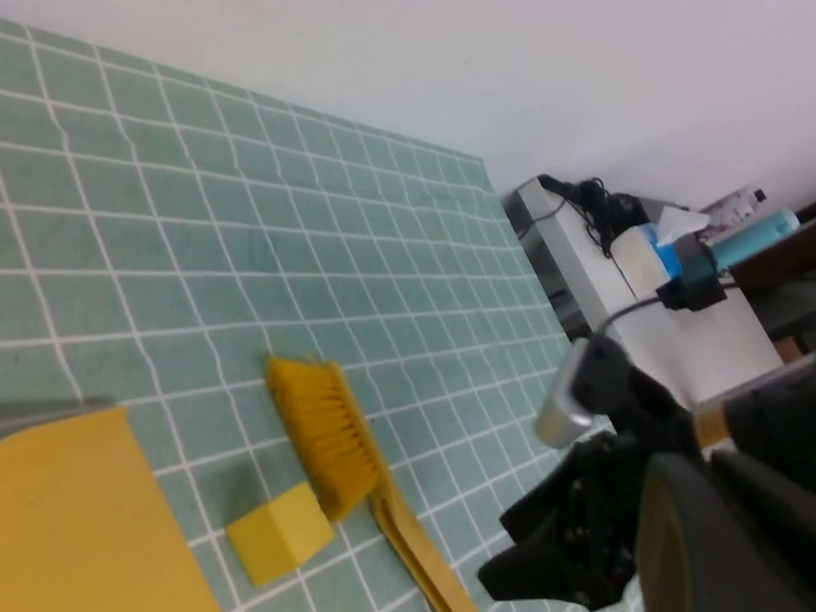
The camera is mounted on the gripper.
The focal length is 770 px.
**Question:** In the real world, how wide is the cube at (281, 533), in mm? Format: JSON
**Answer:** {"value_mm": 47}

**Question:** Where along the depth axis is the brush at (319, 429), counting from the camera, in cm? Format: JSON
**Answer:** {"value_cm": 48.1}

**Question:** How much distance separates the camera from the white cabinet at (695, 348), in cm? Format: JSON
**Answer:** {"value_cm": 133.8}

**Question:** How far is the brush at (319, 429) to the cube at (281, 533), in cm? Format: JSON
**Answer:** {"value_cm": 10.1}

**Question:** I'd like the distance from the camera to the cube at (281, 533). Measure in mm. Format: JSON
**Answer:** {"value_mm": 388}

